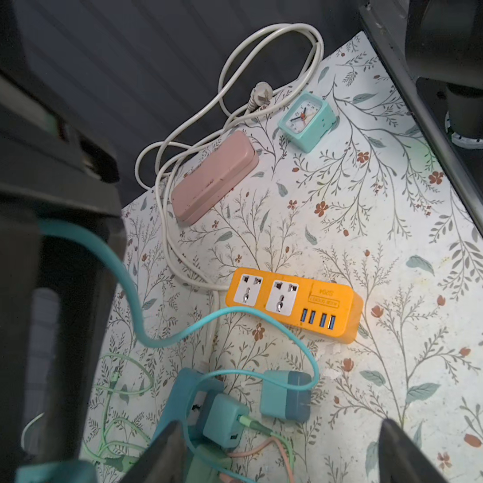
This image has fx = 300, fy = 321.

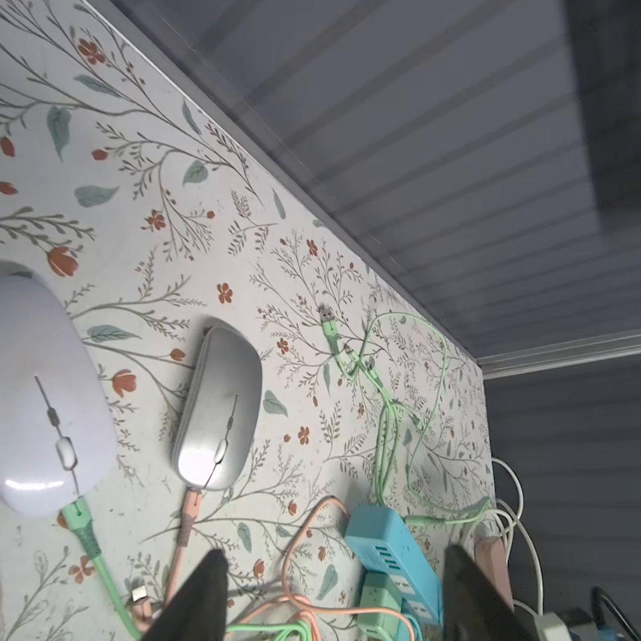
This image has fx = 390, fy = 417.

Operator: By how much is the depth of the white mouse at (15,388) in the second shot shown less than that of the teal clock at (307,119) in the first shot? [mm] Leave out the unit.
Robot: 230
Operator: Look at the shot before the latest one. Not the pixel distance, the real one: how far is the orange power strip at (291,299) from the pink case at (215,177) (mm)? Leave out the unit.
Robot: 253
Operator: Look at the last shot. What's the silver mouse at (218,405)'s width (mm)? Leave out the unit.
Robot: 55
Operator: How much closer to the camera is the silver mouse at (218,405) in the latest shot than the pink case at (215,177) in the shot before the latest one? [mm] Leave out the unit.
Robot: 202
